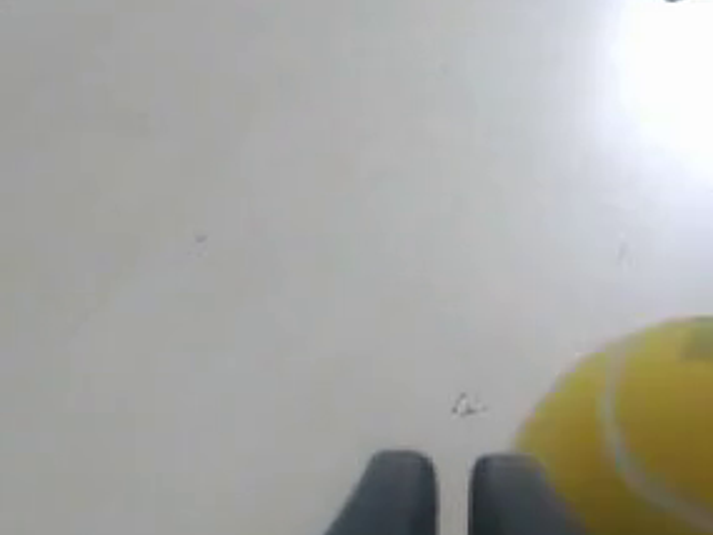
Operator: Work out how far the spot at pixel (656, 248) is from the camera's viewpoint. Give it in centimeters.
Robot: Its depth is about 47.7 cm.
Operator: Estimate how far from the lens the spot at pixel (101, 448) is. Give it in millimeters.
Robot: That's 378 mm.
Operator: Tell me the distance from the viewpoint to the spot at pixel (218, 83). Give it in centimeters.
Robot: Maybe 54.6 cm.
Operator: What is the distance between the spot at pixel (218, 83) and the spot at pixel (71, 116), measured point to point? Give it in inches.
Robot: 2.6 in
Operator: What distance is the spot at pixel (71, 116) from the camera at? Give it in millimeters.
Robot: Somewhere near 517 mm.
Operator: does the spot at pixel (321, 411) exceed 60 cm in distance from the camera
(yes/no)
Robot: No.
